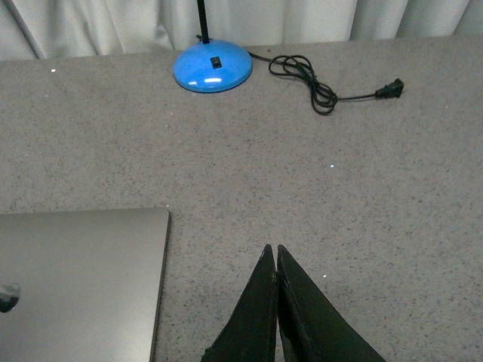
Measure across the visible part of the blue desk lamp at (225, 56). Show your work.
Actual size ≈ 10.9 cm
Opposite edges: (194, 44), (251, 66)
Size in the image = √((251 - 194)² + (66 - 44)²) = 61 px
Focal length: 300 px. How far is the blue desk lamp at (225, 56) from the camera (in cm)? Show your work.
Depth = focal length · actual size / size in the image = 300 · 10.9 / 61 = 53.6 cm
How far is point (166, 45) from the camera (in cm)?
57.3
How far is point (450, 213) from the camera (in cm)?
33.3
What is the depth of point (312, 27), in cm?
55.4
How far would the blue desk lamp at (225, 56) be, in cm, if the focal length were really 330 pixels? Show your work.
Depth = focal length · actual size / size in the image = 330 · 10.9 / 61 = 59.0 cm
